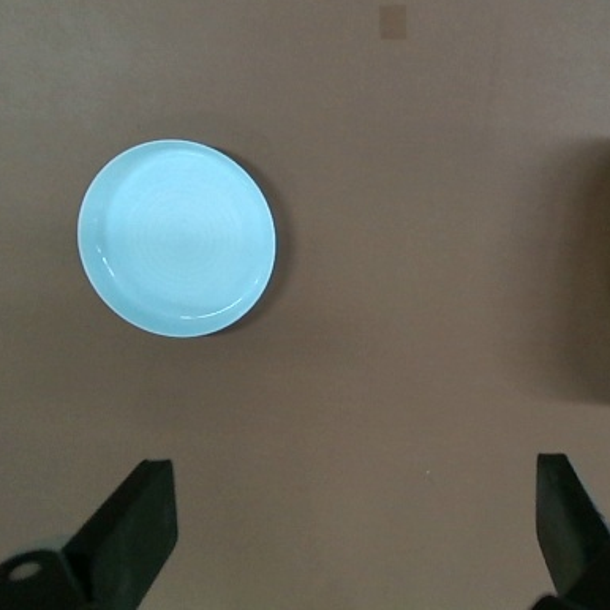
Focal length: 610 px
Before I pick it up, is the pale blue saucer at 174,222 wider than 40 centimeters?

no

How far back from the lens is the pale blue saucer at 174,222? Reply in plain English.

The pale blue saucer at 174,222 has a depth from the camera of 57.3 centimeters.

